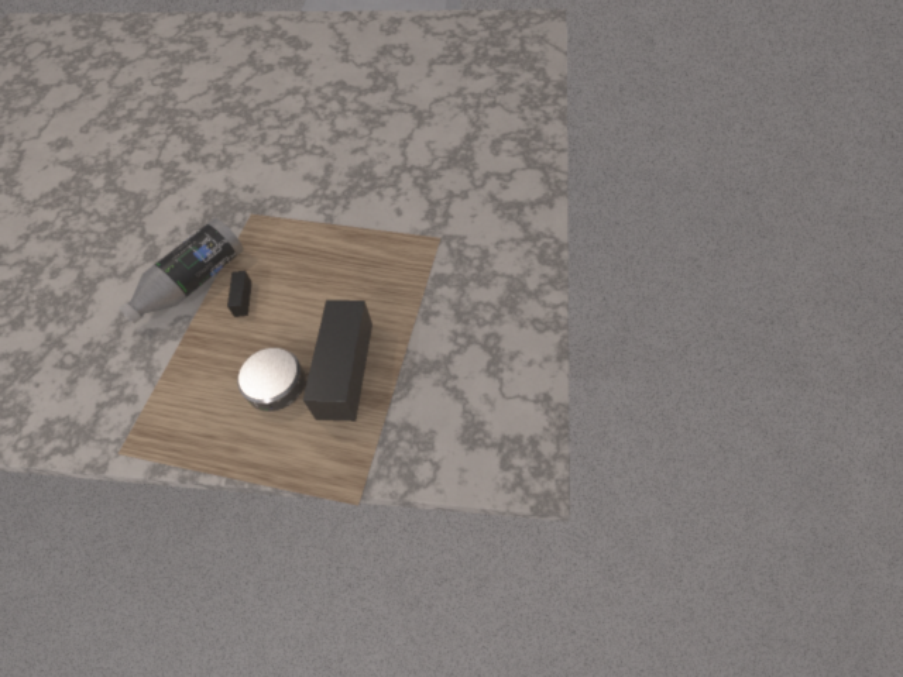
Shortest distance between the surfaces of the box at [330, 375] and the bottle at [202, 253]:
20.8 cm
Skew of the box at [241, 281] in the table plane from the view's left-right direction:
84°
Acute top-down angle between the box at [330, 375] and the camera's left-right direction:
86°
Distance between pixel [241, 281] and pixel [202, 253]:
7.3 cm
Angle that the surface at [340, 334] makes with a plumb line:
90°
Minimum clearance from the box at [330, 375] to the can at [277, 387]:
2.4 cm
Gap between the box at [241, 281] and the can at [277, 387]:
9.2 cm
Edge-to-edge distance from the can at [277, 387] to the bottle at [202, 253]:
16.9 cm
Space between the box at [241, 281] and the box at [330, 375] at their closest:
13.8 cm
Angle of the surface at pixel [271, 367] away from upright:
90°
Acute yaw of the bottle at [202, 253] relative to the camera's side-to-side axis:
52°
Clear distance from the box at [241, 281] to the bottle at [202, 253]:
2.8 cm
